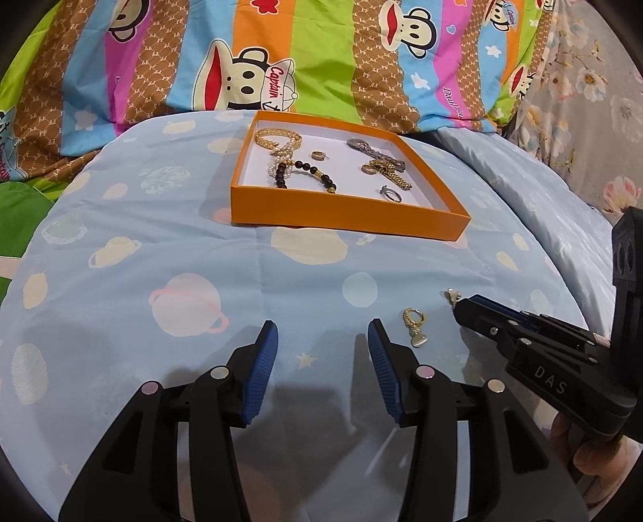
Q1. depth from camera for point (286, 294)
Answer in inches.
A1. 5.7 inches

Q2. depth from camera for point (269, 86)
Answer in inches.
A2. 15.9 inches

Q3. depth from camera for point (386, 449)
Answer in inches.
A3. 3.8 inches

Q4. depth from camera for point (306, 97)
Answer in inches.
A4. 17.5 inches

